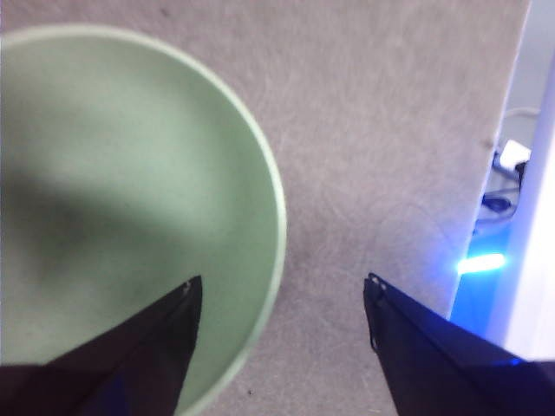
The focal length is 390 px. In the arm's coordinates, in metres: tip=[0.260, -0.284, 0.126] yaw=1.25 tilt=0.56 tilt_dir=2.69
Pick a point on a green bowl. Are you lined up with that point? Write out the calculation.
Green bowl: pixel (141, 185)
Where the gripper would land: (276, 288)
Offset right in the picture ≈ -0.074 m
Offset up in the picture ≈ 0.057 m
Picture right, in the arm's axes = (cos(yaw), sin(yaw)) = (cos(1.25), sin(1.25)) = (0.315, 0.949)
Picture up, in the arm's axes = (-sin(yaw), cos(yaw)) = (-0.949, 0.315)
Move = offset right * picture right + offset up * picture up = -0.074 * (0.315, 0.949) + 0.057 * (-0.949, 0.315) = (-0.077, -0.052) m
Goal = tip + move = (0.260, -0.284) + (-0.077, -0.052) = (0.183, -0.336) m
Distance to move = sqrt((-0.077)^2 + (-0.052)^2) = 0.093 m
Lined up (within 0.02 m)? 0.093 >= 0.02, so no
